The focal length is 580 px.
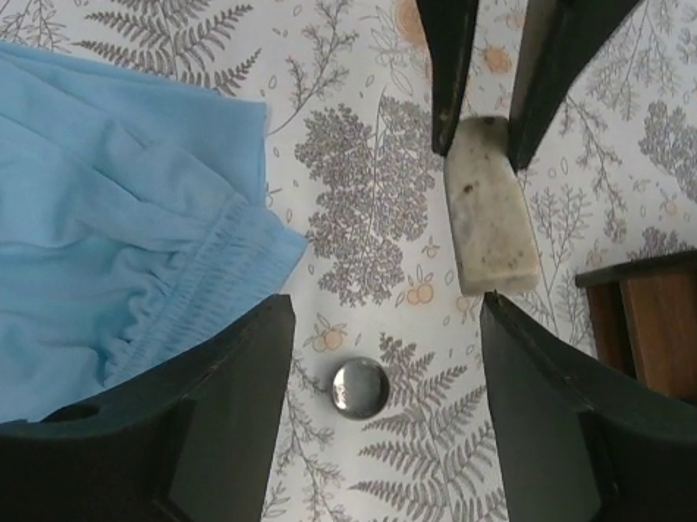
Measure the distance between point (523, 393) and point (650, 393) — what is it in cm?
2.3

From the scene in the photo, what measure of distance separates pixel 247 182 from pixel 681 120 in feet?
1.008

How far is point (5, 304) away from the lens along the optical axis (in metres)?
0.285

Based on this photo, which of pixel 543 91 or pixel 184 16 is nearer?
pixel 543 91

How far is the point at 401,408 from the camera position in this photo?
323 millimetres

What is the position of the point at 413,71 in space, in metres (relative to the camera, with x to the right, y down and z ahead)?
(0.041, -0.121, 0.359)

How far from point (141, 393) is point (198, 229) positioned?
19.1cm

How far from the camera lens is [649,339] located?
1.012 ft

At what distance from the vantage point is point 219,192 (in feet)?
0.920

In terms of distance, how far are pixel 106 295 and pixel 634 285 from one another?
27.4 centimetres

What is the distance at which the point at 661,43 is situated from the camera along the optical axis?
39.9 cm

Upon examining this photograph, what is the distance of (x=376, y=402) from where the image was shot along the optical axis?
318 mm

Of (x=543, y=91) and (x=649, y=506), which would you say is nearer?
(x=649, y=506)

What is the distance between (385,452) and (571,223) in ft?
0.600

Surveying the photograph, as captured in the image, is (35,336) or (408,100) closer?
(35,336)

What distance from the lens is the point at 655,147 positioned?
1.255 ft

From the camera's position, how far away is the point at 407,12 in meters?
0.366

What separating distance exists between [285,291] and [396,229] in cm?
7.4

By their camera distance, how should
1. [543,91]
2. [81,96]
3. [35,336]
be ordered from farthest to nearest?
1. [81,96]
2. [35,336]
3. [543,91]

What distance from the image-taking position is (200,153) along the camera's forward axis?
31.6 centimetres

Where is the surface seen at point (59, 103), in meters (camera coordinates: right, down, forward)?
(-0.143, -0.078, 0.291)

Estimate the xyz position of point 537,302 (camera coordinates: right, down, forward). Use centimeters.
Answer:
(11.6, 2.6, 34.8)

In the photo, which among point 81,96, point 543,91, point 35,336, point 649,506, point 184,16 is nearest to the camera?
point 649,506
